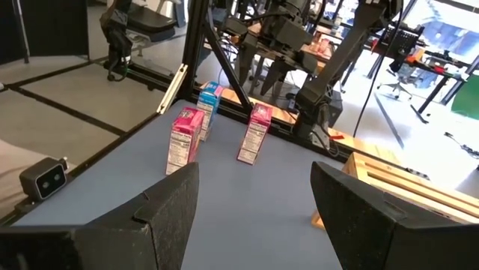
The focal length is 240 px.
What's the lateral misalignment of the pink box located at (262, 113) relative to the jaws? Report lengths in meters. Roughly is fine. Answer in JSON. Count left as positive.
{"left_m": -0.04}
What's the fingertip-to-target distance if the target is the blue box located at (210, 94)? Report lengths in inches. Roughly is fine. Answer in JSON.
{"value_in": 17}
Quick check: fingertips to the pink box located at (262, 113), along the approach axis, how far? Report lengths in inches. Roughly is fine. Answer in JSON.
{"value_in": 16}
